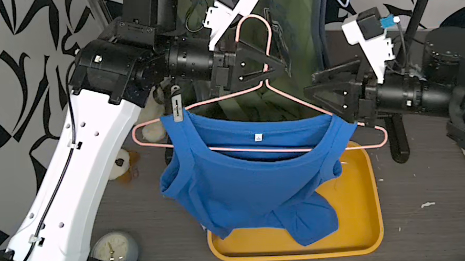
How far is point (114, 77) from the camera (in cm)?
43.3
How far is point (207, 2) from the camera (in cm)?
50.7
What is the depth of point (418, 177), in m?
0.94
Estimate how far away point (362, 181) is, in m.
0.92
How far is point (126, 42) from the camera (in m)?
0.49
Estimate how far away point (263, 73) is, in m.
0.56
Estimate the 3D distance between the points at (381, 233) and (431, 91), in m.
0.41
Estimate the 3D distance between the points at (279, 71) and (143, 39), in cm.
18.8
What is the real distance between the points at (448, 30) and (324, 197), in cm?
54.8
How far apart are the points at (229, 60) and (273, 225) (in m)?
0.49
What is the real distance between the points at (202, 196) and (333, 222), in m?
0.30
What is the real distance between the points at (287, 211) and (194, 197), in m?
0.23
